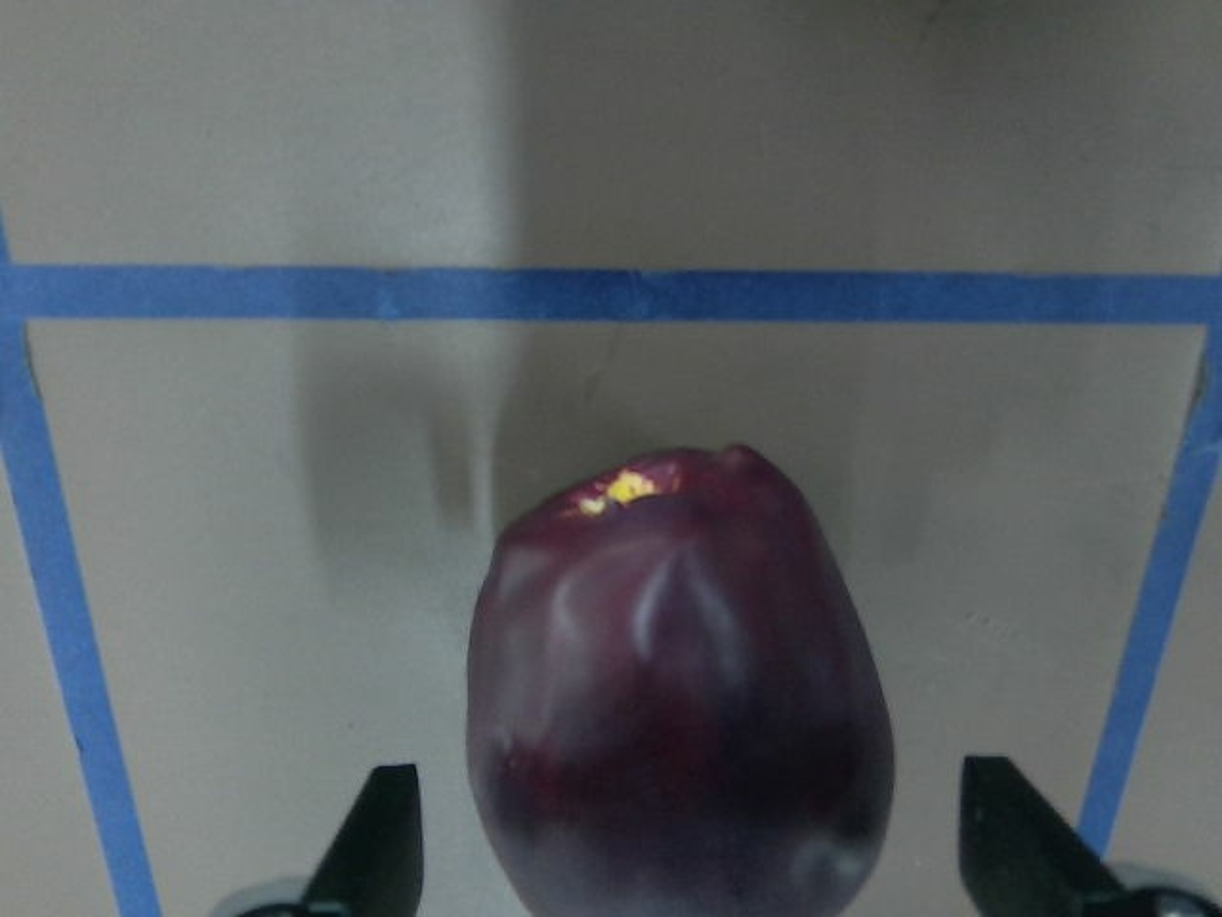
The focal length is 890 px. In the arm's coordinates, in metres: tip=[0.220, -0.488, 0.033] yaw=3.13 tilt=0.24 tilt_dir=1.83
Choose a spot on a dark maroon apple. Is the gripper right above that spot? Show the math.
Dark maroon apple: pixel (680, 726)
Going straight down, the gripper lands at: (684, 779)
Offset right in the picture ~ -0.003 m
Offset up in the picture ~ 0.027 m
Picture right, in the arm's axes = (cos(yaw), sin(yaw)) = (cos(3.13), sin(3.13)) = (-1.000, 0.012)
Picture up, in the arm's axes = (-sin(yaw), cos(yaw)) = (-0.012, -1.000)
Move = offset right * picture right + offset up * picture up = -0.003 * (-1.000, 0.012) + 0.027 * (-0.012, -1.000) = (0.003, -0.027) m
Target = tip + move = (0.220, -0.488) + (0.003, -0.027) = (0.223, -0.515) m
Length of the move = sqrt(0.003**2 + (-0.027)**2) = 0.027 m
Lined up (within 0.02 m)? 0.027 >= 0.02, so no
